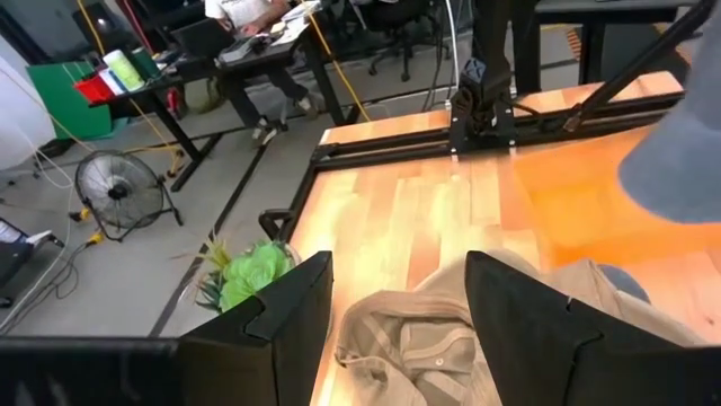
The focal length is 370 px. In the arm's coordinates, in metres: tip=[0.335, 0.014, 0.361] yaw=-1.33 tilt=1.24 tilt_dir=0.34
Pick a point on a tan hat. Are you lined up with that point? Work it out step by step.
Tan hat: pixel (423, 337)
Spot straight below the gripper: below the image
Offset right in the image ≈ -0.031 m
Offset up in the image ≈ 0.167 m
Image right, in the arm's axes = (cos(yaw), sin(yaw)) = (cos(-1.33), sin(-1.33)) = (0.238, -0.971)
Image up, in the arm's axes = (-sin(yaw), cos(yaw)) = (0.971, 0.238)
Move = offset right × image right + offset up × image up = -0.031 × (0.238, -0.971) + 0.167 × (0.971, 0.238) = (0.155, 0.070) m
Target = tip + move = (0.335, 0.014) + (0.155, 0.070) = (0.490, 0.084) m
Length of the move = √(0.155² + 0.070²) = 0.170 m
Lined up (within 0.02 m)? 0.170 ≥ 0.02, so no
